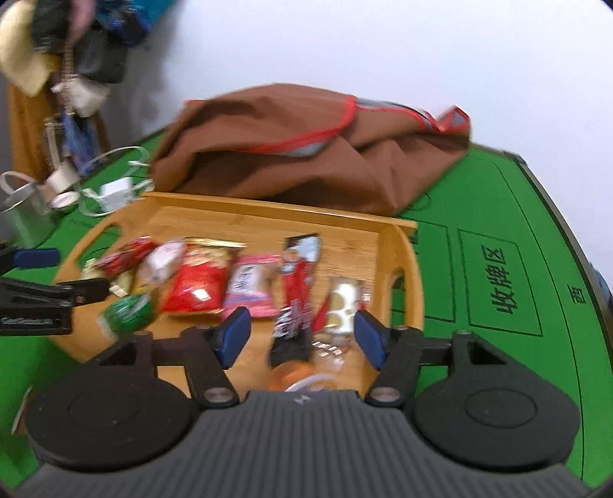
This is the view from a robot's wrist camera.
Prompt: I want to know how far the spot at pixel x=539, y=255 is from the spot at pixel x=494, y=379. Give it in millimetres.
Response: ~382 millimetres

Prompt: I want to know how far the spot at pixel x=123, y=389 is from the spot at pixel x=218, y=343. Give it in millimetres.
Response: ~43 millimetres

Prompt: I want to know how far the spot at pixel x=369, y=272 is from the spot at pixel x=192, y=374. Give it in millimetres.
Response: ~234 millimetres

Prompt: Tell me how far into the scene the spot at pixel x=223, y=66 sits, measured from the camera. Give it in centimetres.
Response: ~71.3 centimetres

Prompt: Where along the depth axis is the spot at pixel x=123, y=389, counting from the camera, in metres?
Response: ~0.051 metres

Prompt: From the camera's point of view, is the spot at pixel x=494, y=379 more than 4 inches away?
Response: no

